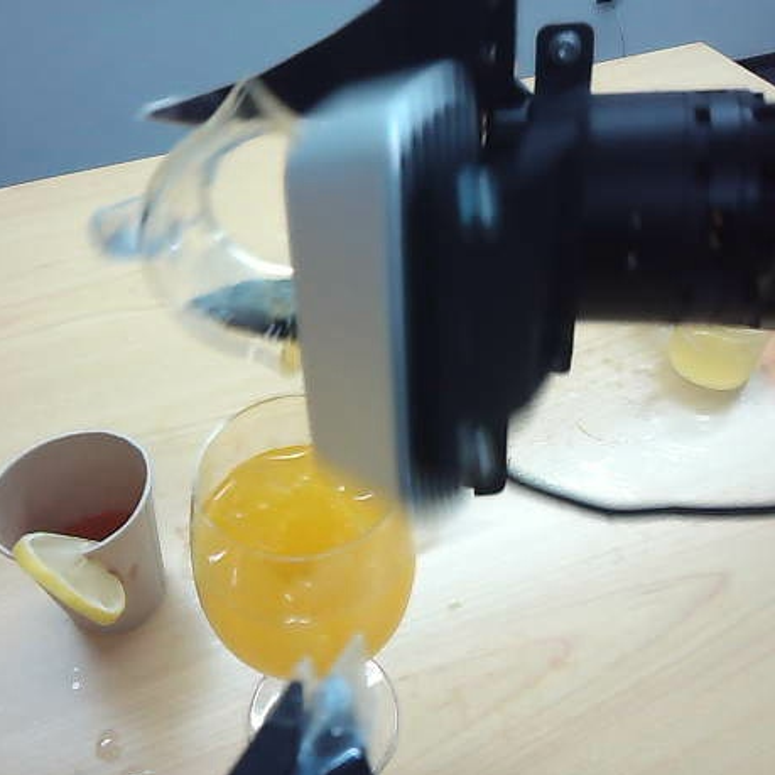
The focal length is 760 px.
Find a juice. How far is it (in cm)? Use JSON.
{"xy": [301, 556], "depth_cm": 22.3}
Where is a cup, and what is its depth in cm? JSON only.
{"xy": [80, 485], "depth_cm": 40.1}
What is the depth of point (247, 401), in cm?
52.3
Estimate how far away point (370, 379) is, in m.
0.121
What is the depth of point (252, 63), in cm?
180.5
